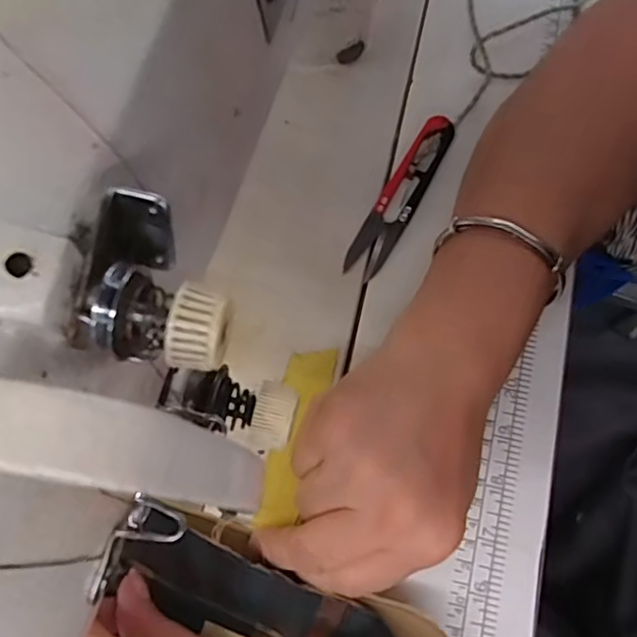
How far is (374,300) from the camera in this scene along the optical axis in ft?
1.093

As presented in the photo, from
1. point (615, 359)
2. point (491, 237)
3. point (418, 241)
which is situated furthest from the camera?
point (615, 359)

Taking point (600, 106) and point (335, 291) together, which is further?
point (335, 291)

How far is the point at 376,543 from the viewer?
231 mm

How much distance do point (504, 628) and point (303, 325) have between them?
177 millimetres

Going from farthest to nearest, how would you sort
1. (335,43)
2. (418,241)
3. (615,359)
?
1. (615,359)
2. (335,43)
3. (418,241)

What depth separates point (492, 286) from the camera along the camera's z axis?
0.273 m

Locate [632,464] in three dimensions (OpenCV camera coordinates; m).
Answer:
(0.227, 0.105, 0.438)

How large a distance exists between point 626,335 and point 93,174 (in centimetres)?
111.7

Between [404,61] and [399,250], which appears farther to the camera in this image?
[404,61]

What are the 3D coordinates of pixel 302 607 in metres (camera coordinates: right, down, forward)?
(-0.006, 0.124, 0.261)

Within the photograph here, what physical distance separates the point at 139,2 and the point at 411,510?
0.181 m

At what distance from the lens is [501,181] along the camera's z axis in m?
0.289

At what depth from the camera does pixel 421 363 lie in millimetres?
265

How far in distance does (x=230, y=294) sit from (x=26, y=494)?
0.233m

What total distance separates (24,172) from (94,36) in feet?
0.101

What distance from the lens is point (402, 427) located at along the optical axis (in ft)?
0.792

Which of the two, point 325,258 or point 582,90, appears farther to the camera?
point 325,258

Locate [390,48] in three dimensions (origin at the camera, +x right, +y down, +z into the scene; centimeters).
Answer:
(4.5, -16.6, 38.3)

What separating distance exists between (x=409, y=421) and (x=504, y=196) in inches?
4.63

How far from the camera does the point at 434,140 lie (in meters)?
0.355

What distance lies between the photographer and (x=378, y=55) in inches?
15.02

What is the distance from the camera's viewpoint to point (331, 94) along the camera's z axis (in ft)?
1.226
